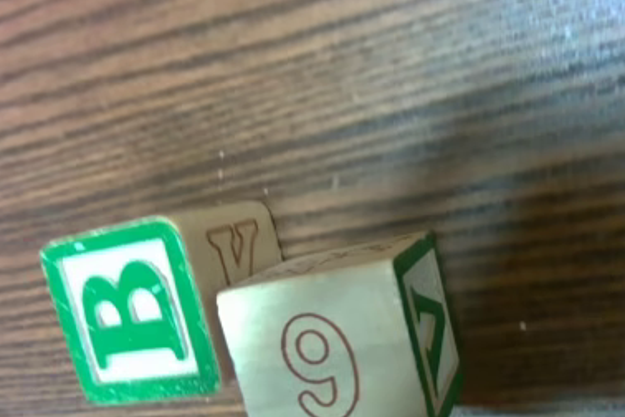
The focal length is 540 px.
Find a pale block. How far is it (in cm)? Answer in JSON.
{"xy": [138, 273], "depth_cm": 8.6}
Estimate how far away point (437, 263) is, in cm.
10.3
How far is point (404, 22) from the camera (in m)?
0.096
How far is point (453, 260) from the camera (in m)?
0.103
